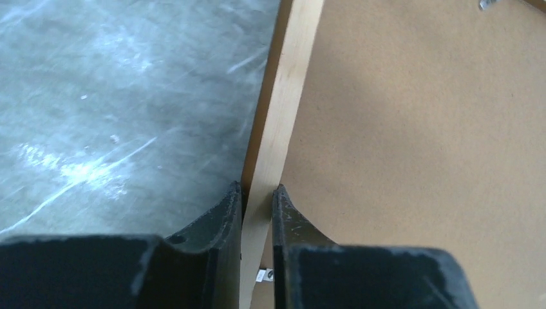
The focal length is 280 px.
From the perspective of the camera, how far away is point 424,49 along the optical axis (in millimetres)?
169

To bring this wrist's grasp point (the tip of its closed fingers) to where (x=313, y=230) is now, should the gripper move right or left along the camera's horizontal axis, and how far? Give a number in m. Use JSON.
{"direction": "right", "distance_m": 0.019}

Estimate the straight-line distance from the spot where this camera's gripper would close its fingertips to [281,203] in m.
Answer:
0.040

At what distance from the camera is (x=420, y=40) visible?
0.166m

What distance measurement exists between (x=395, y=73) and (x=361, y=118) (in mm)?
35

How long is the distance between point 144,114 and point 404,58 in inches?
5.90

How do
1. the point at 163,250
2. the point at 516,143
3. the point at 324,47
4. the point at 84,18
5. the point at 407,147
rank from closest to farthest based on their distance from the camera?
1. the point at 163,250
2. the point at 84,18
3. the point at 324,47
4. the point at 407,147
5. the point at 516,143

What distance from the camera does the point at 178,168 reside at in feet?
0.470

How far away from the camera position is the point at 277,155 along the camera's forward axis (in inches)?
5.42

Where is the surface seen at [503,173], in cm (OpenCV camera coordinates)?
(17.9, 1.3, 21.2)

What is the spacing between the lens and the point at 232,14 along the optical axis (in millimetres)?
136

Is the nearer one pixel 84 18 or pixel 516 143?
pixel 84 18

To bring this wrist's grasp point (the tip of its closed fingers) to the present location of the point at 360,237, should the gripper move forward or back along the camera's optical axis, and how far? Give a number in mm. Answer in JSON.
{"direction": "forward", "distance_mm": 40}

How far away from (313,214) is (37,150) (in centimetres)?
14.5

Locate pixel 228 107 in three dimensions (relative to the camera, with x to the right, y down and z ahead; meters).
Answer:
(-0.023, -0.025, 0.145)

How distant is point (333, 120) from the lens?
0.528 feet

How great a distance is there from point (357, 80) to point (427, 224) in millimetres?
123

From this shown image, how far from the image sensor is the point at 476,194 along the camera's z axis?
210 mm

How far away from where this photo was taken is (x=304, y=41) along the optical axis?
0.431 feet

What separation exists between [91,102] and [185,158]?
0.048 metres

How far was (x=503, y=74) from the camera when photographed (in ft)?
0.621

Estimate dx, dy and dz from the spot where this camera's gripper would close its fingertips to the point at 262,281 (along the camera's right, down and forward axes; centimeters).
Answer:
(0.0, 5.4, 0.9)

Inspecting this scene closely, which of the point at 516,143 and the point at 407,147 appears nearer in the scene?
the point at 407,147

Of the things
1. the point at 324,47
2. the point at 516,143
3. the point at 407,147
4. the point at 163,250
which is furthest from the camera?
the point at 516,143

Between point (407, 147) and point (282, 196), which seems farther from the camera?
point (407, 147)

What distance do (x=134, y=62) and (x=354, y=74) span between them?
0.115 metres

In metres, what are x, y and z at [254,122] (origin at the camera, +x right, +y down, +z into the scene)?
(-0.009, -0.018, 0.148)
